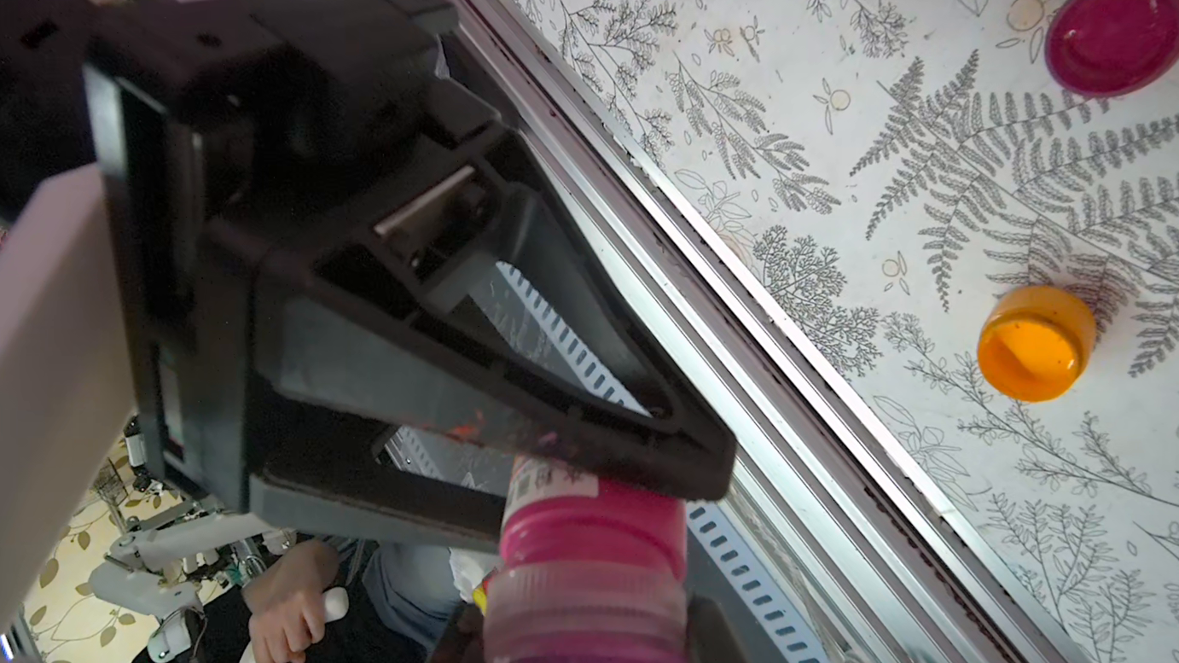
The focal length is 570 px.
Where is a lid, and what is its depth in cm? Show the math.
Pixel: (584, 618)
Endpoints: (484, 625), (686, 625)
Span in the image = 686 - 484 = 202 px
Real span: about 3.0 cm
Depth = focal length * real span / span in the image = 570 * 3.0 / 202 = 8.5 cm
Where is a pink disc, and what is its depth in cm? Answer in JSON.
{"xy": [1118, 33], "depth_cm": 16.5}
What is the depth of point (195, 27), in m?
0.075
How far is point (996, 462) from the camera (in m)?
0.258
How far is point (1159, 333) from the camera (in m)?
0.205
